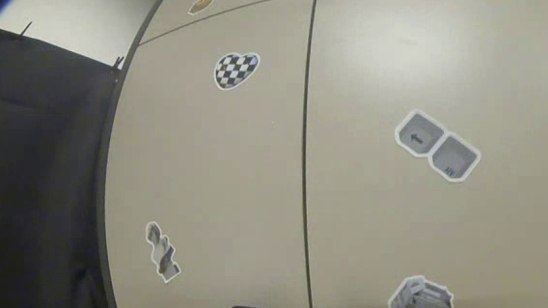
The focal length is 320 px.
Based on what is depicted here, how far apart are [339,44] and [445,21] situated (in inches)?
3.82

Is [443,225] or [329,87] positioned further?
[329,87]

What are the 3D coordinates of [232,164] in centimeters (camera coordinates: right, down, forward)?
(-3.6, 0.9, 26.6)

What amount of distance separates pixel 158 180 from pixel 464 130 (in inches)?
10.94

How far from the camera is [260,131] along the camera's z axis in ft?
0.86

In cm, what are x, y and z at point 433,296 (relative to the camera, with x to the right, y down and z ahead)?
(10.7, 11.2, 17.1)

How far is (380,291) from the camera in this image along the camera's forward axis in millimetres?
189

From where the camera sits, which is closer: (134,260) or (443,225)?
(443,225)

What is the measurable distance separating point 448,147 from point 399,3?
0.17m

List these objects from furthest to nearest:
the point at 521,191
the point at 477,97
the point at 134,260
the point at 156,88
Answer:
the point at 156,88 > the point at 134,260 > the point at 477,97 > the point at 521,191

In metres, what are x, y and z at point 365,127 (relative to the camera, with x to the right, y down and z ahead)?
(0.067, -0.023, 0.226)

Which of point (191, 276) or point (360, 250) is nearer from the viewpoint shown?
point (360, 250)

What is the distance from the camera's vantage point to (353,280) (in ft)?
0.65

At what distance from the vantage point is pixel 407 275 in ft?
0.60

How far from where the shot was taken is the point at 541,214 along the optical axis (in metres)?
0.15

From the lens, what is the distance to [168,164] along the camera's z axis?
0.30 metres

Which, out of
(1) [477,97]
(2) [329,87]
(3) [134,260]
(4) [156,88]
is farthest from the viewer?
(4) [156,88]

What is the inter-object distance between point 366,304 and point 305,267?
0.06 metres

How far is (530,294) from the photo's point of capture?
0.458ft

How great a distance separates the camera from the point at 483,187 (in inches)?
6.97

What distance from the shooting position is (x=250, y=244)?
0.788 feet

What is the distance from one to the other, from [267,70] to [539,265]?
290 mm

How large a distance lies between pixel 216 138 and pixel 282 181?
82 mm
